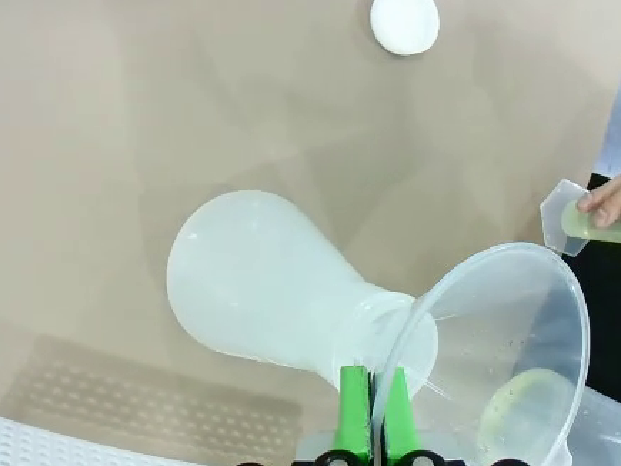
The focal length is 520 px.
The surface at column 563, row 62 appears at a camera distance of 44.5 cm.
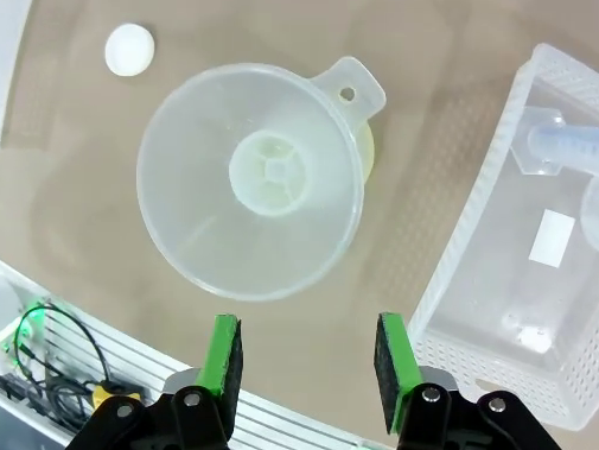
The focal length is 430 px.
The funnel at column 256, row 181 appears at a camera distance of 22.8 cm.
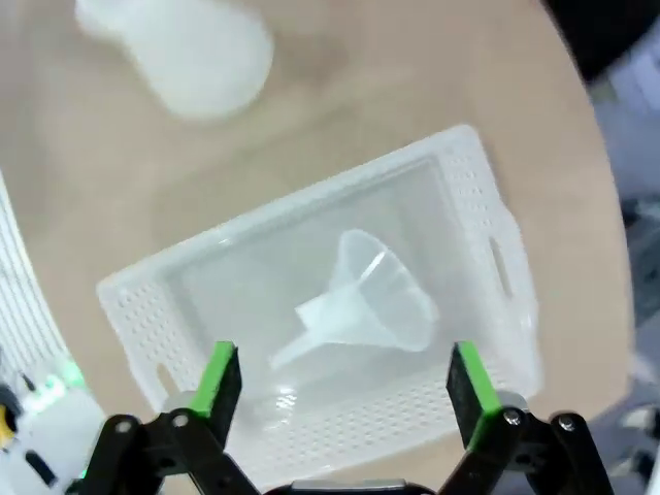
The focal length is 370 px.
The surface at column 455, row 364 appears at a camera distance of 12.6 cm.
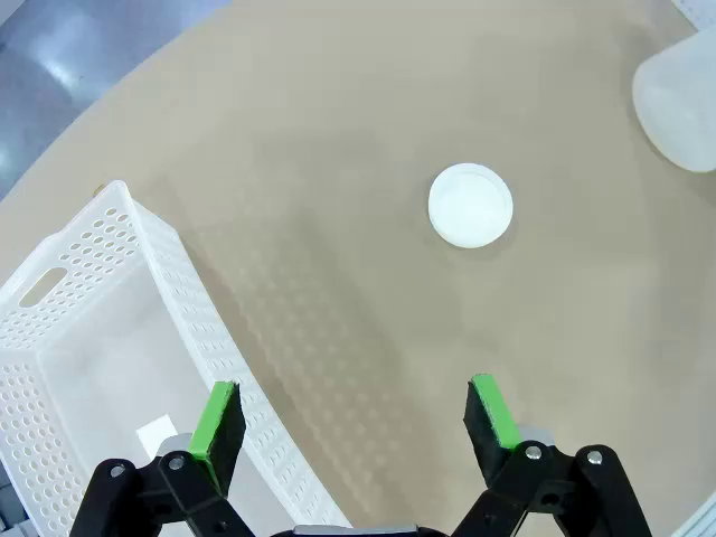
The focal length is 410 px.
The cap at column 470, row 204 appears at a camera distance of 24.8 cm.
